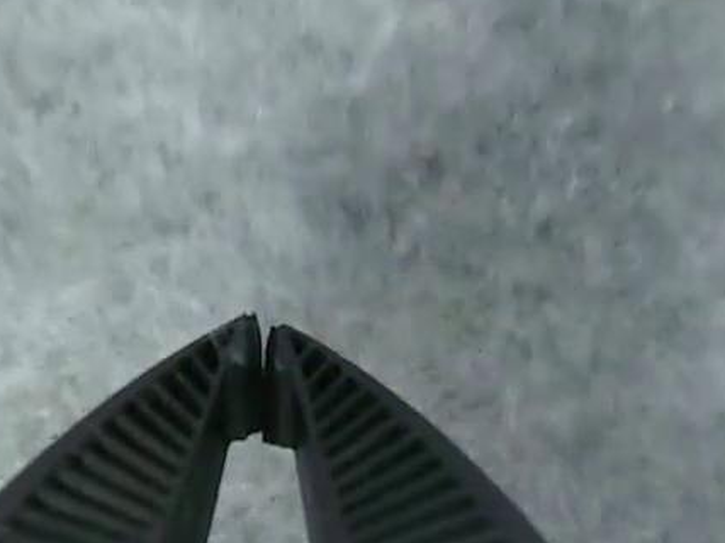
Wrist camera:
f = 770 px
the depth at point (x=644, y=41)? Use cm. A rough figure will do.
16 cm
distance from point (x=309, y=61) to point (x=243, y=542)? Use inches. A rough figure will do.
4 in
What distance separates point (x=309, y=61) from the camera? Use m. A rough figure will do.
0.15 m
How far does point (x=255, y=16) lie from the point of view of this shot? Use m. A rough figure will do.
0.15 m
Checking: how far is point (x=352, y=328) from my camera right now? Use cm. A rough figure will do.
16 cm
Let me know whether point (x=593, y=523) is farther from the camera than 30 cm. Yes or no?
no
